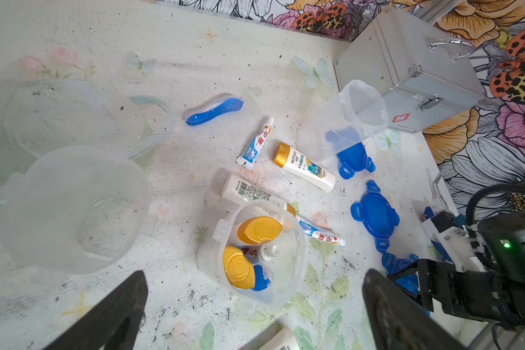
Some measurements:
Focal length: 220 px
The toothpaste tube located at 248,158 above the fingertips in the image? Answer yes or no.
Yes.
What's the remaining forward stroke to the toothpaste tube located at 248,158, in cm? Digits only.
25.1
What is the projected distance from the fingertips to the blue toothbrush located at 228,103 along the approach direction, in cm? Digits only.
30.2
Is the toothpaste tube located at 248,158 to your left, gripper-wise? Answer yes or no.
Yes.
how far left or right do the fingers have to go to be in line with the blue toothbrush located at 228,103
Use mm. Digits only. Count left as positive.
48
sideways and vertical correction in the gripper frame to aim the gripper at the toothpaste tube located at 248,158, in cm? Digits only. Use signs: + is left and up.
1.5, -6.8
